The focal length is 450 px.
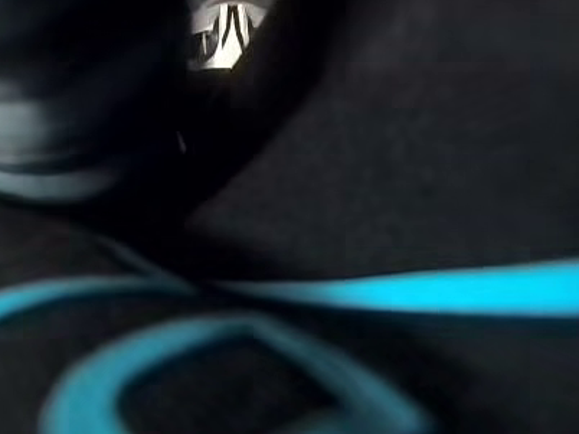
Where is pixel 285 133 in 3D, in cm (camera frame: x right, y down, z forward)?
(-0.1, -1.4, 7.7)

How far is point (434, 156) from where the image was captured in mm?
74

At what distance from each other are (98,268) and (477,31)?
64mm

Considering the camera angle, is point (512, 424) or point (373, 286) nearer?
point (512, 424)

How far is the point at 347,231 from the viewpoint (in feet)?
0.23

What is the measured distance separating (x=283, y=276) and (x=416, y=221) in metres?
0.02

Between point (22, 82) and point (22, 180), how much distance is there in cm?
1.9

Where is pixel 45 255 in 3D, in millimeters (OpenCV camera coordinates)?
(-34, 5, 60)

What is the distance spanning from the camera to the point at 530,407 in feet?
0.15

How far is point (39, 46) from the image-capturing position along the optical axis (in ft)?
0.20

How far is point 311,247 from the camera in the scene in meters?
0.07

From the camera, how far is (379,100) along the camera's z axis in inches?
2.95

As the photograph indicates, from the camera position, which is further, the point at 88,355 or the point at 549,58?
the point at 549,58

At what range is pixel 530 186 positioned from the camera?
69 millimetres

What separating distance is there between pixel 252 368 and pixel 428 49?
54mm

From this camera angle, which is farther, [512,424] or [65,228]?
[65,228]

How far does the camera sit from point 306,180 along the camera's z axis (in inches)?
2.93

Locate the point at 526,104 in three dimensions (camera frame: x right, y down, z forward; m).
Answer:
(0.033, -0.016, 0.070)

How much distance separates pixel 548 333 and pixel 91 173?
2.72 inches

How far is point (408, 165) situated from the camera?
74mm
